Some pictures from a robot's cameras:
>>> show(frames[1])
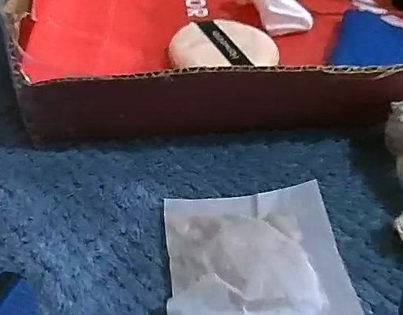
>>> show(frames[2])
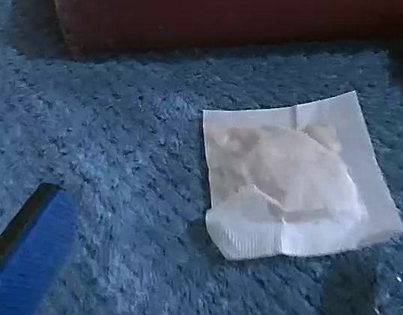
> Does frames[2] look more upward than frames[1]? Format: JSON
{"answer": "no"}
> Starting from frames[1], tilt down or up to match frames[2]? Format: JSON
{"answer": "down"}
